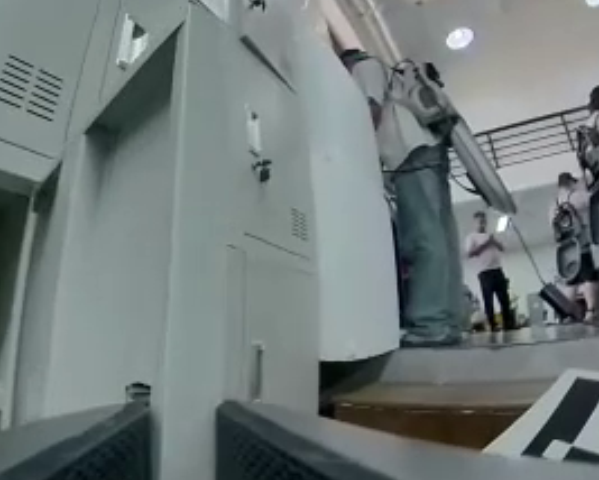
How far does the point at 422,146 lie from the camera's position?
1.532 metres

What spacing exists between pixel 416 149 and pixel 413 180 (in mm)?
151

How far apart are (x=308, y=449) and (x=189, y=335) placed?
0.052m

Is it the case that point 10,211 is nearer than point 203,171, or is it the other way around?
point 203,171

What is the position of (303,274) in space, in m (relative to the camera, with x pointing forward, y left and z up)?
(0.736, -0.011, -0.074)

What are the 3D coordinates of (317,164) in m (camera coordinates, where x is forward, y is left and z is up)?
(0.894, -0.050, 0.193)

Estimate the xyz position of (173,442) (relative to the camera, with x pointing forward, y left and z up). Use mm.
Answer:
(96, 37, -68)

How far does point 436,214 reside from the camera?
1462 millimetres

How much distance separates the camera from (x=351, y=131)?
108.7 centimetres

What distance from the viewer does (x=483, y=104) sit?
504.9 cm

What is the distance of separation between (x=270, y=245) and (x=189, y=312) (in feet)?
1.701

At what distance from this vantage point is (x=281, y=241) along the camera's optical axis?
667 millimetres

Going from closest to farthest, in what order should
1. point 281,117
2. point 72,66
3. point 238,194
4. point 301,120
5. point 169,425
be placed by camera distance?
point 169,425
point 72,66
point 238,194
point 281,117
point 301,120

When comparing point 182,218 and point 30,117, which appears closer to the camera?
point 182,218

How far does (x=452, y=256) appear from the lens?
4.734 ft

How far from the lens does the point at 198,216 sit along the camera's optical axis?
0.381ft

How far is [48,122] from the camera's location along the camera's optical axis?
266mm

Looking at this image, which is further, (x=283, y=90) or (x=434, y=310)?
(x=434, y=310)

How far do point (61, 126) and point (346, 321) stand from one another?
2.399 ft

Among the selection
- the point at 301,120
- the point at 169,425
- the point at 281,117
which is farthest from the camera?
the point at 301,120

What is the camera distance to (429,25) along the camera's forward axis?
4.577 metres

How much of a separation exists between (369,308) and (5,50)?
955mm

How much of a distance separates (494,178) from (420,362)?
2.879ft
